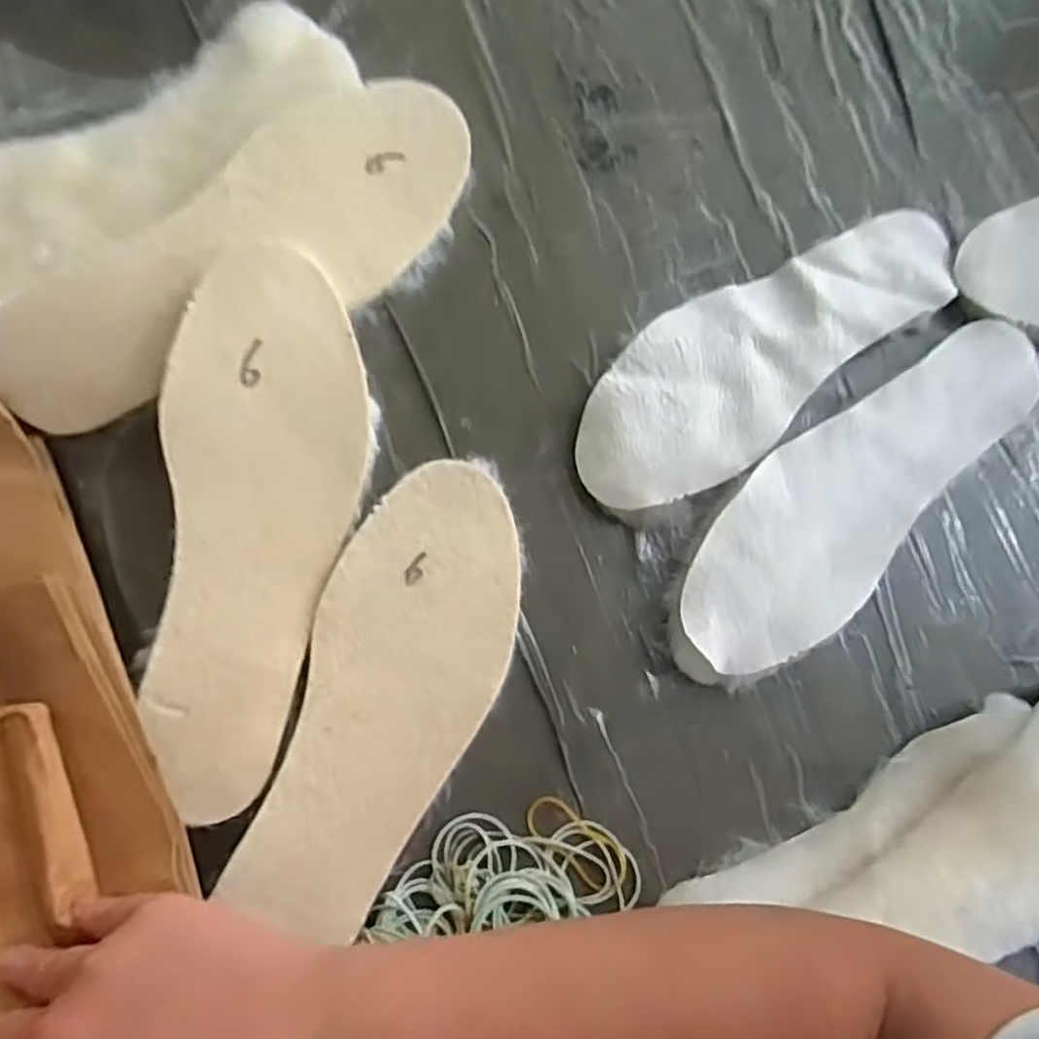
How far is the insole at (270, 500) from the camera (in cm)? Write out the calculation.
Edges: (277, 244), (233, 817)
Actual size ≈ 27.8 cm
Size in pixels = √((277 − 233)² + (817 − 244)²) = 575 px
Focal length ≈ 730 px
Distance = focal length × actual size ÷ size in pixels = 730 × 27.8 ÷ 575 = 35.3 cm
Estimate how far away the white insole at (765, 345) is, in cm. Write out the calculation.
Edges: (591, 497), (929, 215)
Actual size ≈ 25.1 cm
Size in pixels = √((929 − 591)² + (497 − 215)²) = 440 px
Distance = focal length × actual size ÷ size in pixels = 730 × 25.1 ÷ 440 = 41.6 cm
